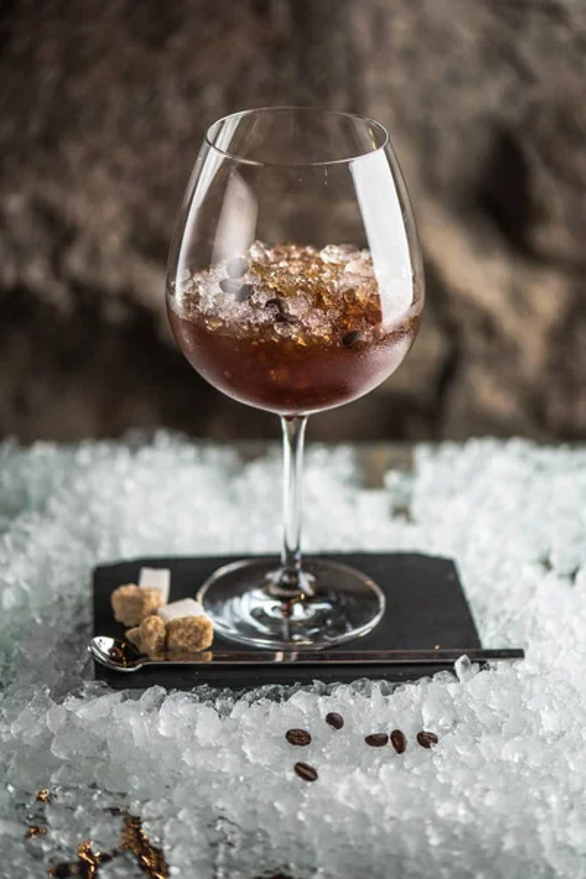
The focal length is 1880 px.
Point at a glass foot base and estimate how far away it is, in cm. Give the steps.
Pixel: (292, 613)
Edge pixels: (198, 599), (383, 607)
Span in pixels = √((383 - 198)² + (607 - 599)²) = 185 px
Real span ≈ 7.7 cm
Depth = focal length × real span / span in pixels = 1880 × 7.7 / 185 = 78.2 cm
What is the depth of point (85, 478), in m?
0.927
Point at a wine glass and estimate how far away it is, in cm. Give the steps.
Pixel: (295, 327)
Edge pixels: (290, 648), (295, 107)
Span in pixels = √((295 - 290)² + (648 - 107)²) = 541 px
Real span ≈ 21.4 cm
Depth = focal length × real span / span in pixels = 1880 × 21.4 / 541 = 74.4 cm
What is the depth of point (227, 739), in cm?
69.7
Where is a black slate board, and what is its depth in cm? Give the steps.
Pixel: (399, 629)
Edge pixels: (94, 632), (469, 614)
Span in pixels = √((469 - 94)² + (632 - 614)²) = 375 px
Real span ≈ 15.7 cm
Depth = focal length × real span / span in pixels = 1880 × 15.7 / 375 = 78.7 cm
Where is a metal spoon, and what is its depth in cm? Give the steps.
Pixel: (135, 659)
Edge pixels: (91, 654), (522, 657)
Span in pixels = √((522 - 91)² + (657 - 654)²) = 431 px
Real span ≈ 17.0 cm
Depth = focal length × real span / span in pixels = 1880 × 17.0 / 431 = 74.2 cm
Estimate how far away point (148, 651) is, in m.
0.742
